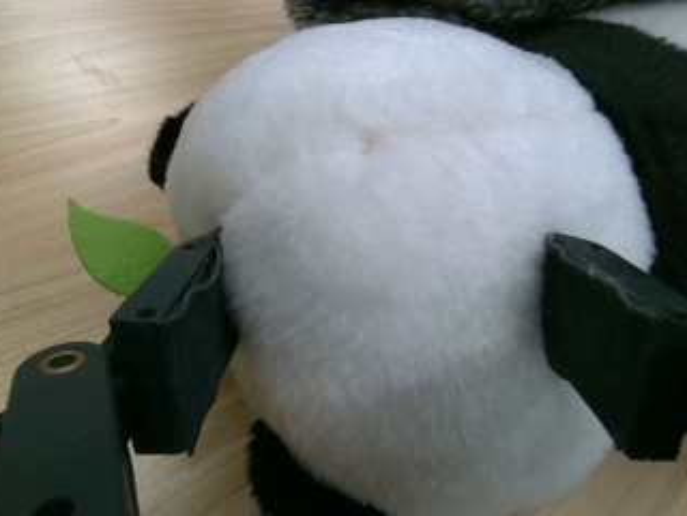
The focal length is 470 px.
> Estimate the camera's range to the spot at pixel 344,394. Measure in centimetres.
about 7.7 centimetres
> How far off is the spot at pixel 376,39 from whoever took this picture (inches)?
about 4.3 inches
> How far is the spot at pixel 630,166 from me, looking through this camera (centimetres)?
about 10.1 centimetres
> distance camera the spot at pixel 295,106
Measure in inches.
about 3.4 inches
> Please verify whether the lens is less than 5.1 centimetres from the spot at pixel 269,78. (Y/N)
N
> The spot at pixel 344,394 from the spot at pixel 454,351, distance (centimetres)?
about 1.9 centimetres
